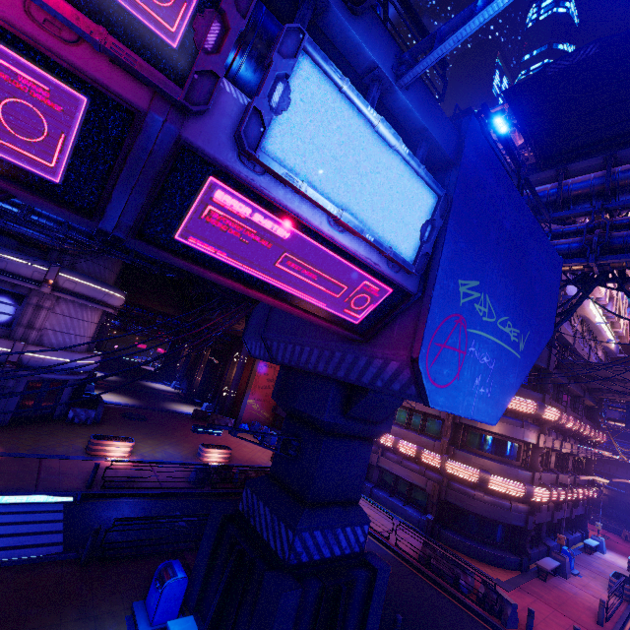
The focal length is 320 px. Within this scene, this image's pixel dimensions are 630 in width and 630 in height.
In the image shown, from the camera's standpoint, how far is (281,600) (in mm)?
6781

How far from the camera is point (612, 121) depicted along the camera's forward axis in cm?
1147

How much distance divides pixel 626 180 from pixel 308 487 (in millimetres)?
15558

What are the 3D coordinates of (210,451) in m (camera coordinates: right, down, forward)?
(-7.02, 9.12, 21.08)

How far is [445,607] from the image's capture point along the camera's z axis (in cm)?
1288

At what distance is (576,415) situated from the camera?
81.8 feet

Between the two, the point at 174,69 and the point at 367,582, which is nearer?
the point at 174,69

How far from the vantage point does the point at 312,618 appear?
24.8 ft

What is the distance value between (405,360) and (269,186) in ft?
13.1

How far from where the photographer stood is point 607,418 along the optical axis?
33406 millimetres

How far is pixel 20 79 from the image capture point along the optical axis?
2844 mm

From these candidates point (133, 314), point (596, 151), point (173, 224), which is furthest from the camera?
point (133, 314)

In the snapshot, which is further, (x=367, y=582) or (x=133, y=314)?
(x=133, y=314)

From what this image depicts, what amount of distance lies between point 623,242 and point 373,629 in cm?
1488

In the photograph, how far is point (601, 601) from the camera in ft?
48.1

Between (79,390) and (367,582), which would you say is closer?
(367,582)

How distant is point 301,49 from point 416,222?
3.02 m

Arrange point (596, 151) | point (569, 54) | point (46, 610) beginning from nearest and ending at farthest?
point (46, 610) < point (569, 54) < point (596, 151)

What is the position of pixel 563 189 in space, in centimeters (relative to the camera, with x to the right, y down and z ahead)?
(1045, -528, 1324)

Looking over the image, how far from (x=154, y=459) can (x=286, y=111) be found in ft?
68.8

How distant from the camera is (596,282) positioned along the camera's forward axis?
39.7 ft

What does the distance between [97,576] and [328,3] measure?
1463 centimetres

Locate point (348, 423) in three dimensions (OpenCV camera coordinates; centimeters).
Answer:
(95, 305, 883)
